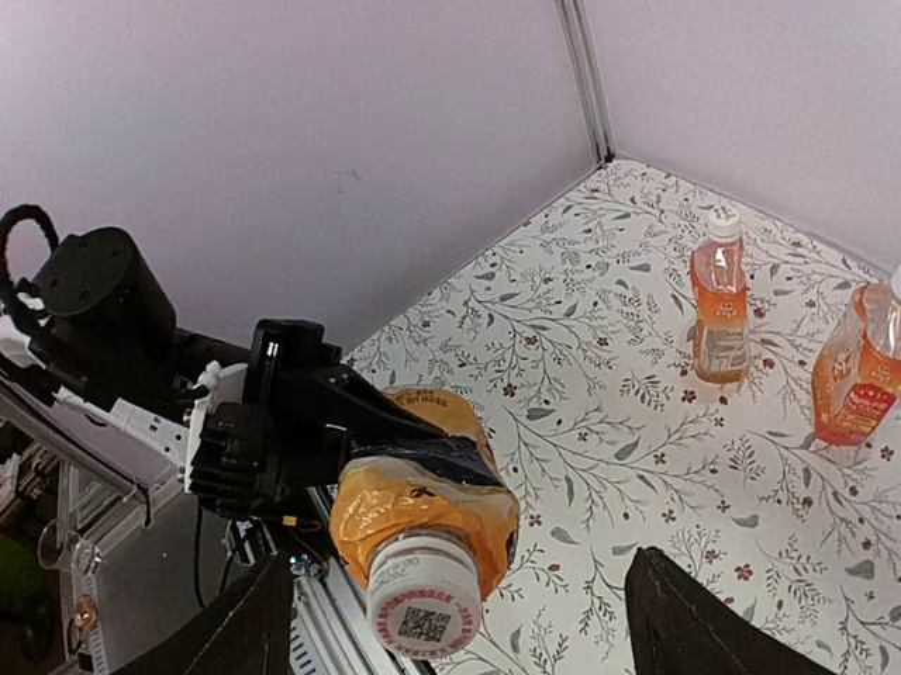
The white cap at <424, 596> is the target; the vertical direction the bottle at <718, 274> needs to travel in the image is down.
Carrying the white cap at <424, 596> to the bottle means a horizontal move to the right in the frame.
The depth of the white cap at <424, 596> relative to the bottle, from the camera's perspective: closer.
